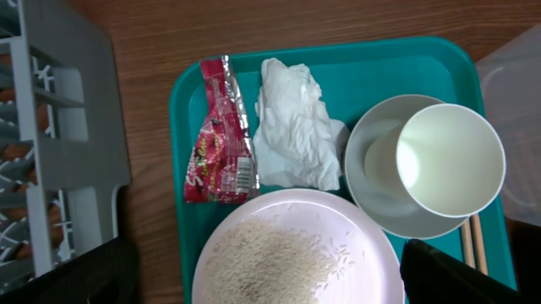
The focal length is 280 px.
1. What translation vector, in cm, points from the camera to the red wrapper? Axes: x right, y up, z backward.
-4.9, 1.7, -25.9
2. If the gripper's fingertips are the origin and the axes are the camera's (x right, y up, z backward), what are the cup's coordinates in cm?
14.4, 2.7, -12.6
